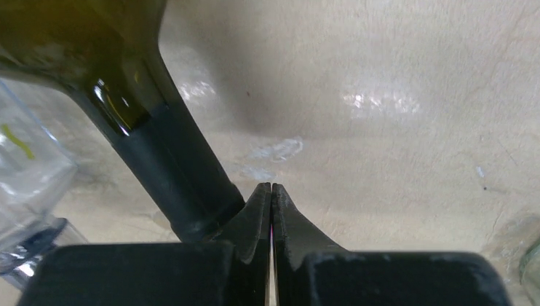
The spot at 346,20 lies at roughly 14.1 centimeters from the camera.
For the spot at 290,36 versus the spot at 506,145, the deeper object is the spot at 506,145.
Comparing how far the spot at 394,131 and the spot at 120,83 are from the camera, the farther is the spot at 394,131.
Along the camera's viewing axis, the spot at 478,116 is 16.2 centimeters out.
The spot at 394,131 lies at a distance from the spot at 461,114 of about 3.4 centimeters.
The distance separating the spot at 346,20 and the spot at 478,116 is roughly 8.7 centimeters.
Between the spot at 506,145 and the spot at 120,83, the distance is 19.2 centimeters.
